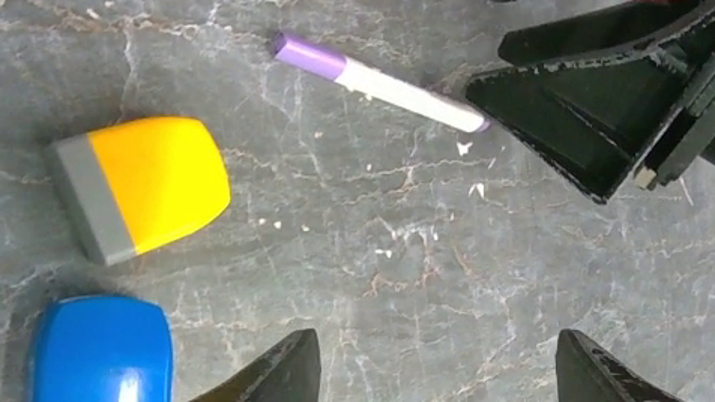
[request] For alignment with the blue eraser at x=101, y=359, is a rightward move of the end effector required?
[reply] No.
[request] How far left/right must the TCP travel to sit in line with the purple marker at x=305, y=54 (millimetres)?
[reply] Left: 56 mm.
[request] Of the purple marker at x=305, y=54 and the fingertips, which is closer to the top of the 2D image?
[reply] The purple marker at x=305, y=54.
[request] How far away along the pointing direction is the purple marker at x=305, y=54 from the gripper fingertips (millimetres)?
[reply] Approx. 163 mm.
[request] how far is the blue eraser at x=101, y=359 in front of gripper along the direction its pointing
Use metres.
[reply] Approx. 0.031 m.
